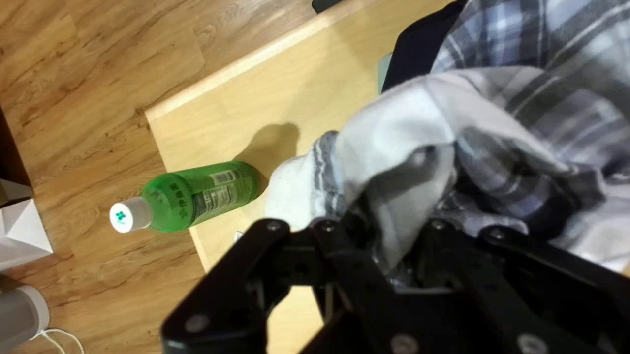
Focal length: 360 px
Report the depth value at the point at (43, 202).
138 centimetres.
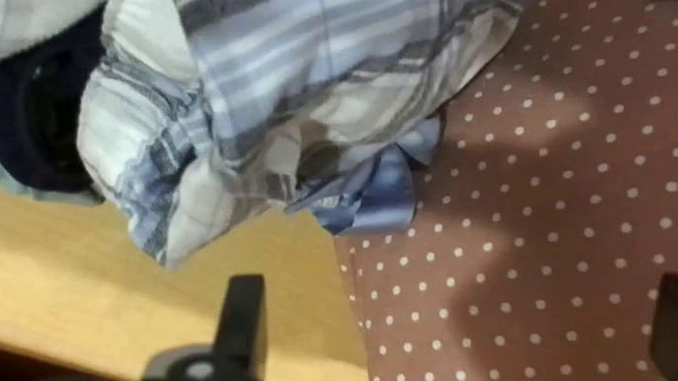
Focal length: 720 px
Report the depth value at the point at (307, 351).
54 centimetres.
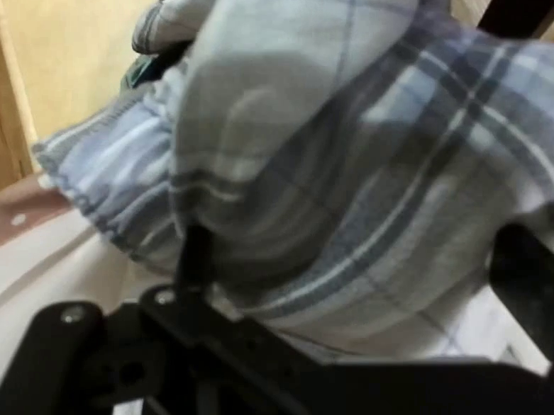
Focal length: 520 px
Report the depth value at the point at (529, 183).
14 centimetres.
